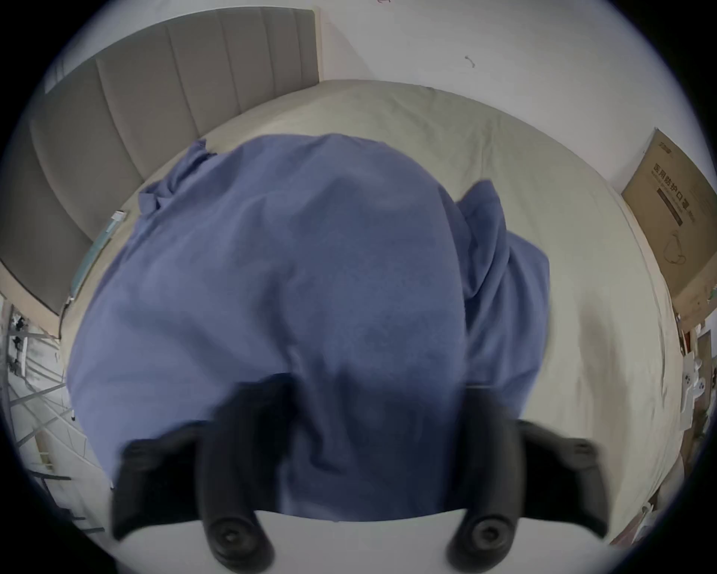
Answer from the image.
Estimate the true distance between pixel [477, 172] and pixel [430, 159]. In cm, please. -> 5.7 centimetres.
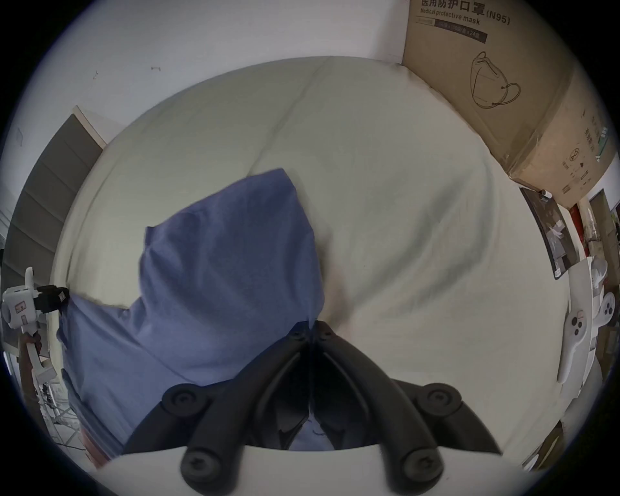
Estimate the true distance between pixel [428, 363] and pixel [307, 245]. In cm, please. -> 13.0 centimetres.
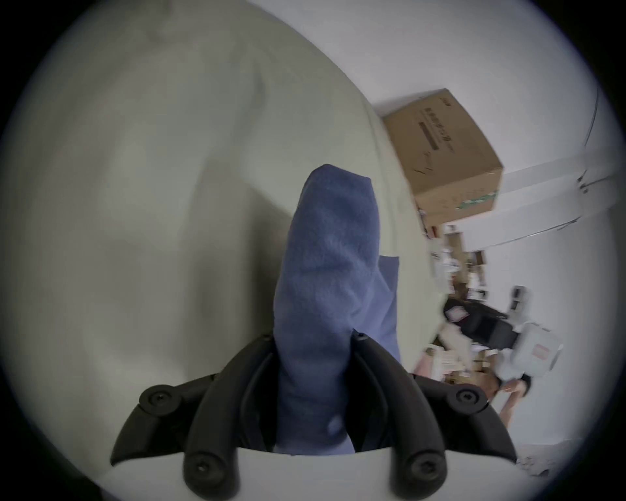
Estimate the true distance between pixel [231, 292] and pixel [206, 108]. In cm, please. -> 14.4 centimetres.
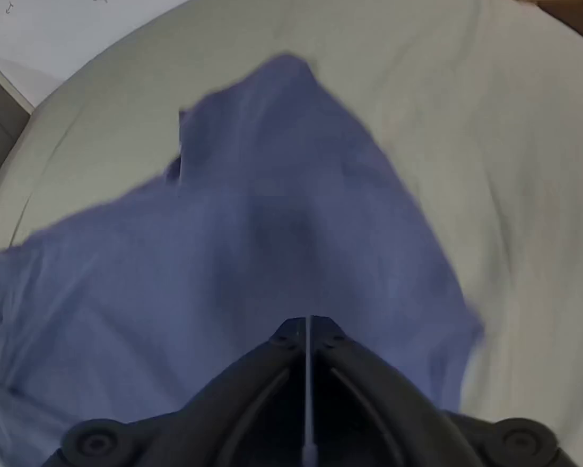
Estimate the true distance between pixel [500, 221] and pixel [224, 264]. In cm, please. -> 19.8 centimetres.
